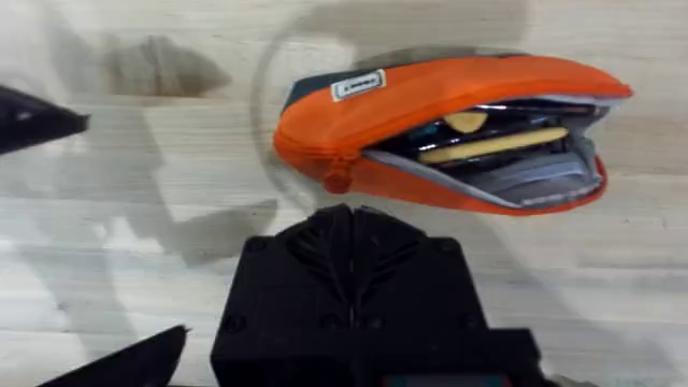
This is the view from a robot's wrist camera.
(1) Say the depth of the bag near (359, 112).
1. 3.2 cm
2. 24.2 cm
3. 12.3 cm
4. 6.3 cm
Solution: 2
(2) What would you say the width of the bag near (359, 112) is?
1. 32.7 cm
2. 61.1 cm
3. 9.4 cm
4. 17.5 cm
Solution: 3
